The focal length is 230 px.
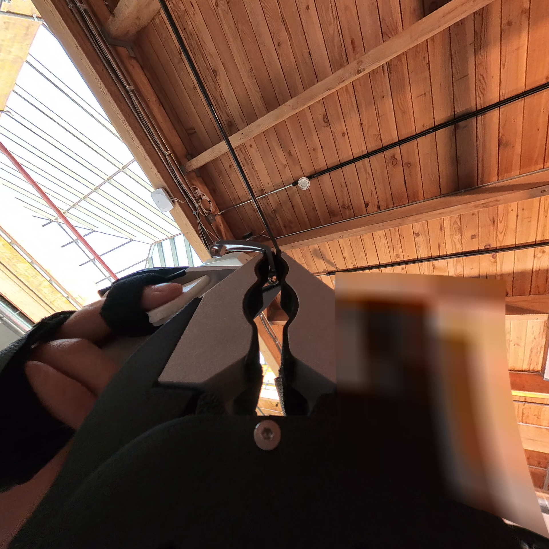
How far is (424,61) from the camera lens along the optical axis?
1.692 meters

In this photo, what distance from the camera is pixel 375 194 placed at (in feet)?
7.652

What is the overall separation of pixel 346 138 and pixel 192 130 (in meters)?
1.749

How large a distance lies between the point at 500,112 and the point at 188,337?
2.645 m

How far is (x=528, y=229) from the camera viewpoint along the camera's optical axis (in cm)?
204.0

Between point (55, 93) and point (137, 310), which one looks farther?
point (55, 93)

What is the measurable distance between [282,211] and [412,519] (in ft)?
9.512

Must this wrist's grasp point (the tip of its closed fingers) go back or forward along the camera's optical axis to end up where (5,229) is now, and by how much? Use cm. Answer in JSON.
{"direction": "forward", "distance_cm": 443.1}

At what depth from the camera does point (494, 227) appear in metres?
2.122

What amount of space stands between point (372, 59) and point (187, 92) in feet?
6.120

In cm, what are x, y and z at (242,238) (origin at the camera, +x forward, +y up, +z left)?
(329.7, 51.8, 46.5)

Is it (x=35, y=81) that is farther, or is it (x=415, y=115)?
(x=35, y=81)

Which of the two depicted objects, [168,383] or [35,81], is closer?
[168,383]

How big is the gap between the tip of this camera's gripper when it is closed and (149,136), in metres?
2.983

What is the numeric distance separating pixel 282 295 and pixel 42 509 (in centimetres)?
8.7

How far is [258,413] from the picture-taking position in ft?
13.164

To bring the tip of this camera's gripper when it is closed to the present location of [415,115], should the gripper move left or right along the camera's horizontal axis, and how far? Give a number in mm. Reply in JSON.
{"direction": "right", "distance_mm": 1154}

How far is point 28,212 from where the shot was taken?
196.42 inches

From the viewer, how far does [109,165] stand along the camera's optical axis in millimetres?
4575

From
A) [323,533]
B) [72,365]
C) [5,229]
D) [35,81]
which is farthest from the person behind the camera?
[5,229]

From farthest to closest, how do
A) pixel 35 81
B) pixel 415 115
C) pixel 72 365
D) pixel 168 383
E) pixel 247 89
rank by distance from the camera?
pixel 35 81, pixel 247 89, pixel 415 115, pixel 72 365, pixel 168 383

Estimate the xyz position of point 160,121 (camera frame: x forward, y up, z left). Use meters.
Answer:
(2.575, 1.705, 1.270)

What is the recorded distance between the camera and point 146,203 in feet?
16.364

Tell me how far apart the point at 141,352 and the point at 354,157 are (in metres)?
2.553

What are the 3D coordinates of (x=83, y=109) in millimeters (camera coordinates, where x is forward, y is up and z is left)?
(4025, 2876, 3331)

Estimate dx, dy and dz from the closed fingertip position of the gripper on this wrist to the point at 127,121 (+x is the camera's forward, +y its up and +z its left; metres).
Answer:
(2.111, 1.488, 1.440)

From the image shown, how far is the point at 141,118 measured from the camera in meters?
2.350
